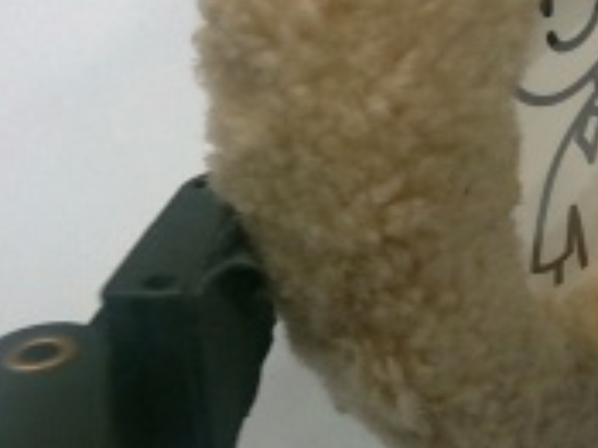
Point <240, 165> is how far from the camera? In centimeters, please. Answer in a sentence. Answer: It's roughly 8.2 centimetres from the lens.
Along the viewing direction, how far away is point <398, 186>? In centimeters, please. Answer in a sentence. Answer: That's 7.5 centimetres.
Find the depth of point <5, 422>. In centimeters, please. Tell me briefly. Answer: 6.6 centimetres, roughly.
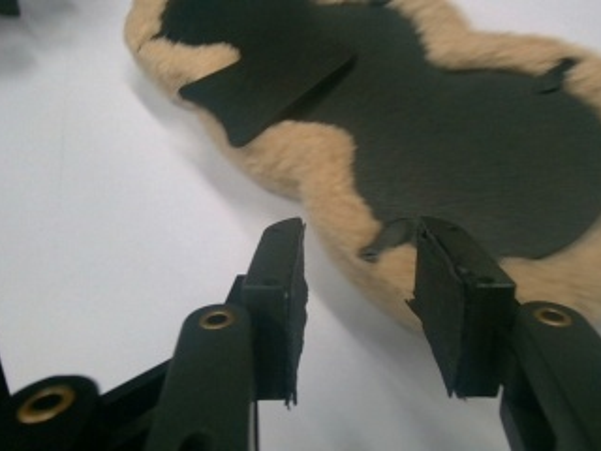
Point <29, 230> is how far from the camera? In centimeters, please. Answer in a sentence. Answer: It's roughly 20.5 centimetres from the lens.
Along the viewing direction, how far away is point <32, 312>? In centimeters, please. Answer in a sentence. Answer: That's 17.9 centimetres.
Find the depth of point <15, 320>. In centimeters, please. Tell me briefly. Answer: 17.8 centimetres, roughly.
